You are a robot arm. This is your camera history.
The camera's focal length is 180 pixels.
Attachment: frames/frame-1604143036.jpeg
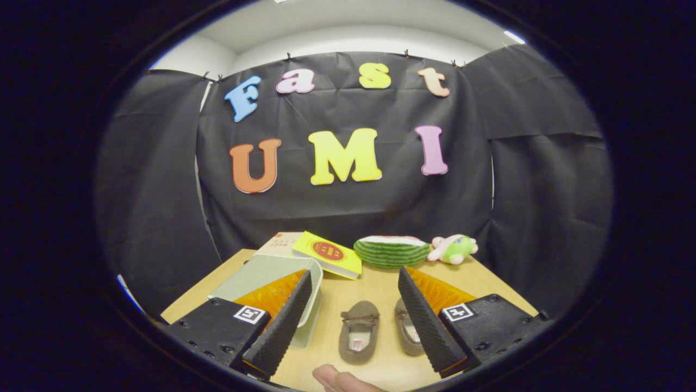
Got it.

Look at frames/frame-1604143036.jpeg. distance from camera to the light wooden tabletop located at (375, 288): 52.6 centimeters
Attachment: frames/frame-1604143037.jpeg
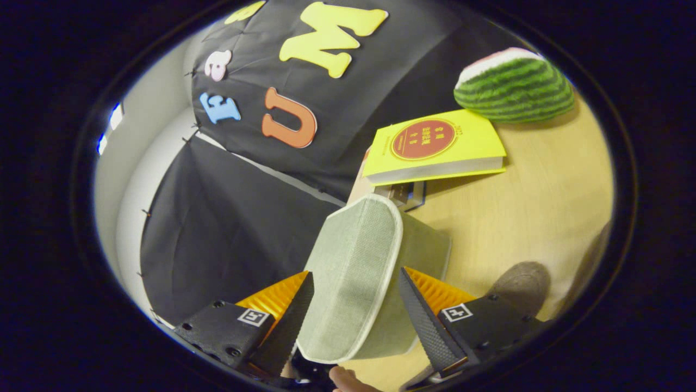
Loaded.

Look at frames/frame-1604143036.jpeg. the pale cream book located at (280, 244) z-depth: 68.1 centimeters
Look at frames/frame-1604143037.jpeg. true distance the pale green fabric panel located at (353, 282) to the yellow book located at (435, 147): 27.5 centimeters
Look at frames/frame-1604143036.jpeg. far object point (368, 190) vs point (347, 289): point (368, 190)
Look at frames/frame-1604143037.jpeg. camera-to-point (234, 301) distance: 81.5 centimeters
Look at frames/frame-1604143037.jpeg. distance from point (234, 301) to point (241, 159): 111.1 centimeters
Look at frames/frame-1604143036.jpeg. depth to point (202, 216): 80.6 centimeters
